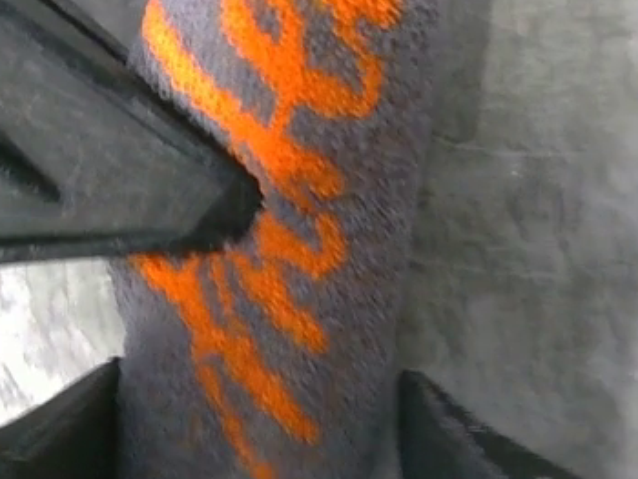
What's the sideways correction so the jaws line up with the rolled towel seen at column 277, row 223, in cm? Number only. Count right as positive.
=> 0.4
